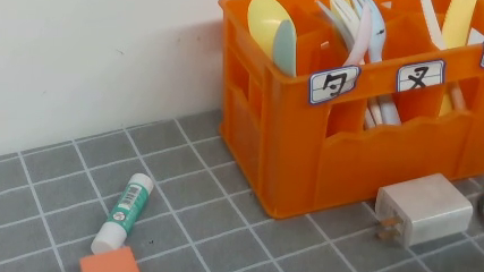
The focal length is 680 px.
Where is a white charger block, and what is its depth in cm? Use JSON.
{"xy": [424, 211], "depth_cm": 51.7}
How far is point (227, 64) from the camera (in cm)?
58.1
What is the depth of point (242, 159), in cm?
59.7
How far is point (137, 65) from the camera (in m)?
0.629
